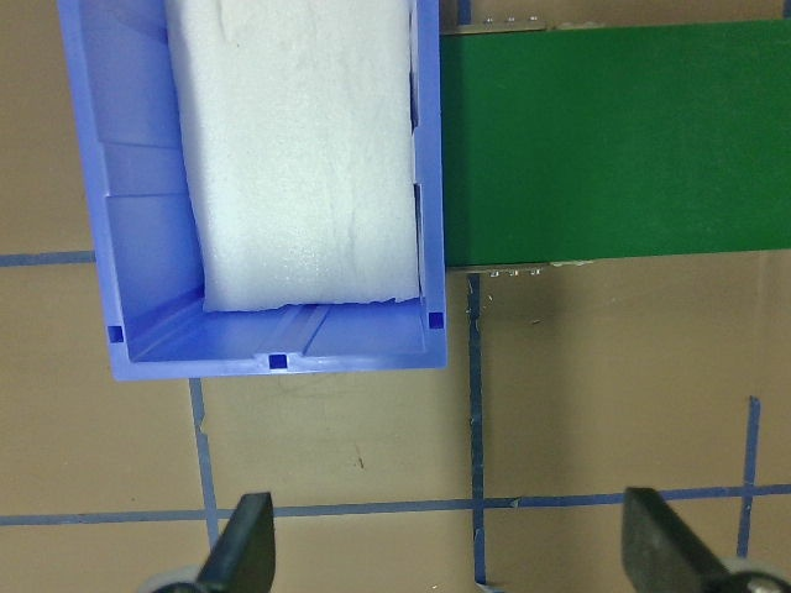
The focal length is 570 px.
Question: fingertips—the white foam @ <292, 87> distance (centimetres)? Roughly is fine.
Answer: 34

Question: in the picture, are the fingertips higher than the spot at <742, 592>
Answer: yes

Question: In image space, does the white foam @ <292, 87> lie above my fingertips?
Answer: yes

